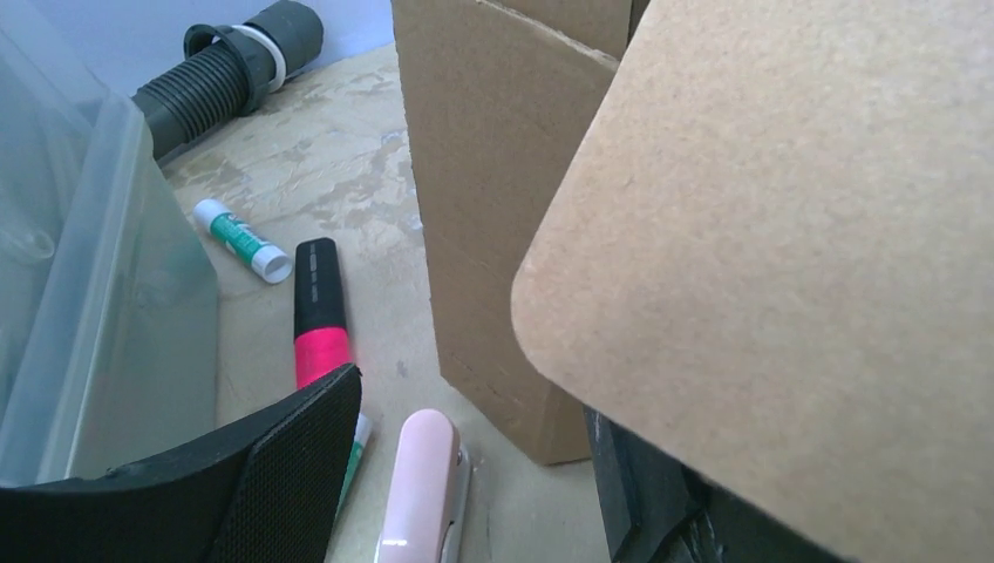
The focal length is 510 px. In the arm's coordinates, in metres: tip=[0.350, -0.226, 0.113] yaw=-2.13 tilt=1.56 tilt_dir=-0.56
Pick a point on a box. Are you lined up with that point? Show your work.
Box: pixel (509, 63)
Where the gripper would land if it went straight down: (502, 489)
Gap right in the image ~ 0.015 m
Gap up in the image ~ 0.031 m
Image right, in the arm's axes = (cos(yaw), sin(yaw)) = (cos(-2.13), sin(-2.13)) = (-0.531, -0.848)
Image up, in the arm's axes = (-sin(yaw), cos(yaw)) = (0.848, -0.531)
Move = gap right * image right + gap up * image up = 0.015 * (-0.531, -0.848) + 0.031 * (0.848, -0.531) = (0.018, -0.029) m
Goal = tip + move = (0.350, -0.226) + (0.018, -0.029) = (0.368, -0.255) m
Distance to move = sqrt(0.018**2 + (-0.029)**2) = 0.034 m
Lined up (within 0.02 m)? 0.034 >= 0.02, so no
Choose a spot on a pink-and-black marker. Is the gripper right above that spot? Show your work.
Pink-and-black marker: pixel (322, 354)
Where the gripper would land if it went straight down: (502, 489)
Gap right in the image ~ -0.089 m
Gap up in the image ~ 0.061 m
Image right, in the arm's axes = (cos(yaw), sin(yaw)) = (cos(-2.13), sin(-2.13)) = (-0.531, -0.848)
Image up, in the arm's axes = (-sin(yaw), cos(yaw)) = (0.848, -0.531)
Move = gap right * image right + gap up * image up = -0.089 * (-0.531, -0.848) + 0.061 * (0.848, -0.531) = (0.099, 0.043) m
Goal = tip + move = (0.350, -0.226) + (0.099, 0.043) = (0.449, -0.183) m
Distance to move = sqrt(0.099**2 + 0.043**2) = 0.108 m
Lined up (within 0.02 m)? 0.108 >= 0.02, so no
